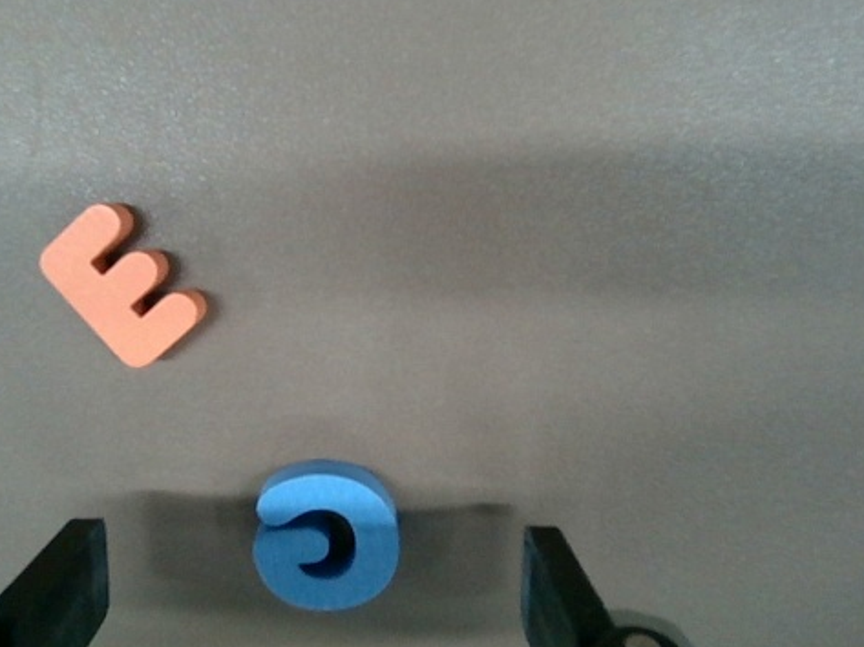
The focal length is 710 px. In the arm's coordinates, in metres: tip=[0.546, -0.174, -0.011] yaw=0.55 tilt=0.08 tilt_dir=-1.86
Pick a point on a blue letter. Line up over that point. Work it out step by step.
Blue letter: pixel (327, 534)
Where the gripper would land: (315, 558)
Error right in the picture ~ 0.005 m
Error up in the picture ~ 0.011 m
Picture right, in the arm's axes = (cos(yaw), sin(yaw)) = (cos(0.55), sin(0.55)) = (0.853, 0.523)
Picture up, in the arm's axes = (-sin(yaw), cos(yaw)) = (-0.523, 0.853)
Move = error right * picture right + error up * picture up = 0.005 * (0.853, 0.523) + 0.011 * (-0.523, 0.853) = (-0.001, 0.012) m
New position = tip + move = (0.546, -0.174) + (-0.001, 0.012) = (0.545, -0.162) m
Length of the move = sqrt((-0.001)**2 + 0.012**2) = 0.012 m
Already lined up (within 0.02 m)? 0.012 < 0.02, so yes
